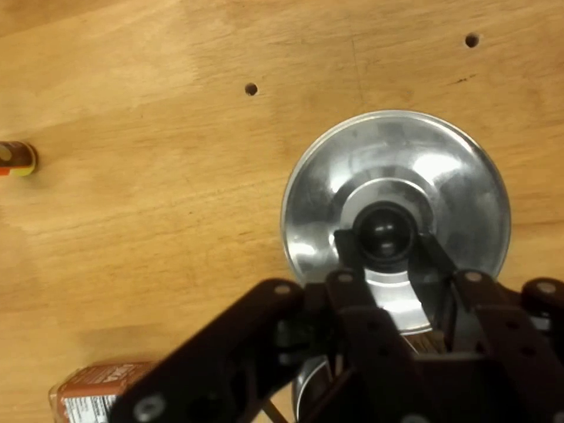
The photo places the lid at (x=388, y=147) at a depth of 17.1 cm.
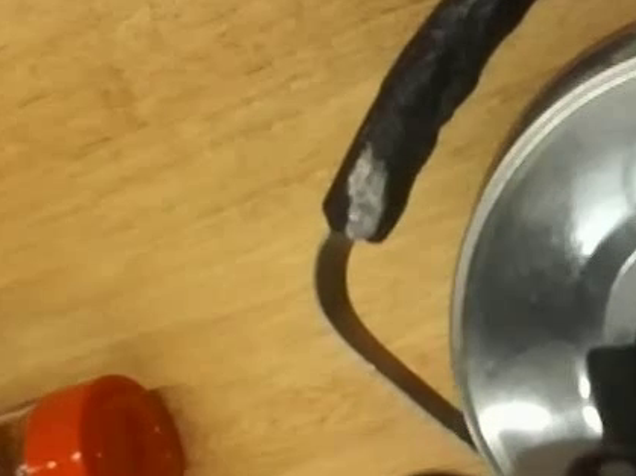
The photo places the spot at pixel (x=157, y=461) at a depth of 29.8 cm.
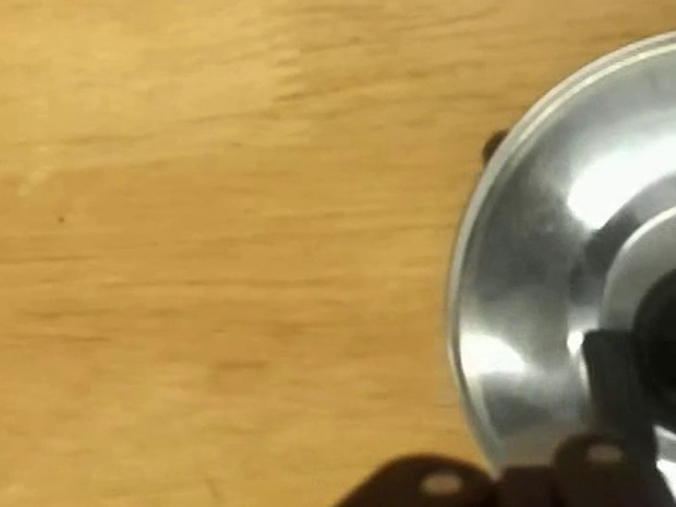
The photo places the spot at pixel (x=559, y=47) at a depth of 19.1 cm.
